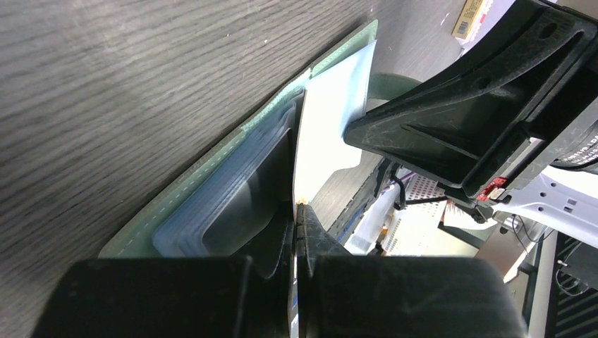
[request] distance from camera to the spot at <340, 156>?
[reply] 213 mm
[request] I'd like to know the distance between the spot at <549, 92> and the spot at <441, 22>.
[reply] 216 mm
[request] i need the depth for the spot at <20, 284>
[reply] 68 mm
[request] What is the depth value of the spot at <108, 212>?
[reply] 79 mm
[request] What is the distance between the camera and the spot at <99, 193>?
[reply] 75 mm
[request] What's the extra depth of the spot at <549, 92> beyond the spot at <78, 243>?
[reply] 72 mm
[request] please estimate depth for the spot at <441, 22>
[reply] 324 mm
[request] Can you estimate how far the spot at <78, 243> is from the spot at <340, 156>?
[reply] 163 mm
